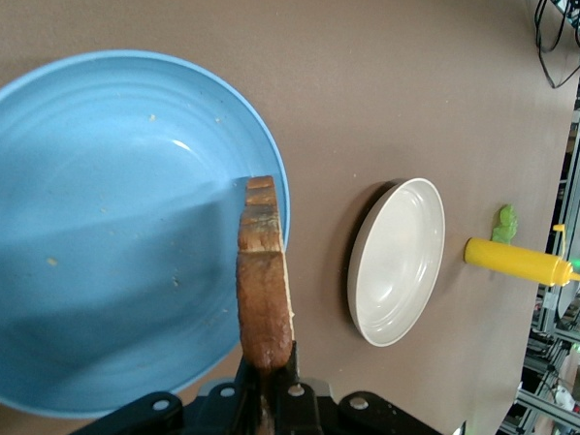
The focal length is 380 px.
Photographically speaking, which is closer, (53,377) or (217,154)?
(53,377)

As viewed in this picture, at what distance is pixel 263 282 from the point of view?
0.439ft

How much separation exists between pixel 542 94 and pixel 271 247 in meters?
0.966

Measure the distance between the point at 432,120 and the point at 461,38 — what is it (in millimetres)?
126

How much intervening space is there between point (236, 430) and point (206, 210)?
164 millimetres

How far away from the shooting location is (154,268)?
9.02 inches

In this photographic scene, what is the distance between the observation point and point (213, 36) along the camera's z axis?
0.243m

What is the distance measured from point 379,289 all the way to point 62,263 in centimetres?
34.8

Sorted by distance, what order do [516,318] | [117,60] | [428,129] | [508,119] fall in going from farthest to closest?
[516,318] → [508,119] → [428,129] → [117,60]

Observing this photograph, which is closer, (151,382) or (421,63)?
(151,382)

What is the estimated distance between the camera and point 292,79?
298mm

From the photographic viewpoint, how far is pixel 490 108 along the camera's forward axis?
0.626 metres

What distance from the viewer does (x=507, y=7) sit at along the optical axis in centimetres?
59.9

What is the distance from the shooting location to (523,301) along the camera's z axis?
3.723 feet

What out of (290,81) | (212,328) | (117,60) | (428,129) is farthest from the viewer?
(428,129)

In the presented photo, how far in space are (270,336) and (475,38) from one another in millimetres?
569

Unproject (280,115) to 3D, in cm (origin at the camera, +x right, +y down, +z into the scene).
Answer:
(-0.7, -8.0, 29.7)

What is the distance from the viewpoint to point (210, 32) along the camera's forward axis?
0.241 m

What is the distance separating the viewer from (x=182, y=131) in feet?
0.738

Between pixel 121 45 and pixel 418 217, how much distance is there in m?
0.384

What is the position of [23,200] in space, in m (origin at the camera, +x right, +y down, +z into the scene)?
(-0.125, -0.008, 0.177)

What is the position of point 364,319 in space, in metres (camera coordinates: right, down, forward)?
(0.084, 0.116, 0.425)

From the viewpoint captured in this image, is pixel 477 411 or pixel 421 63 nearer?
pixel 421 63
